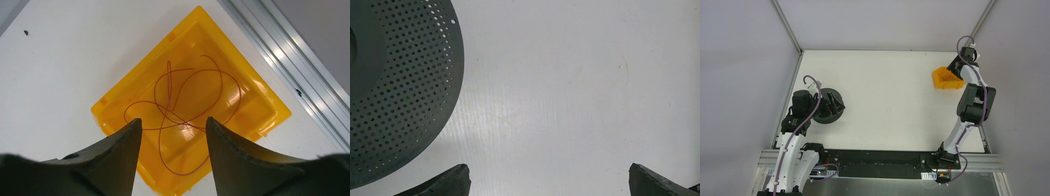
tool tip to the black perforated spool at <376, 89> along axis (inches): 2.5
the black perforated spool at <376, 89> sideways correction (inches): left: 4.8
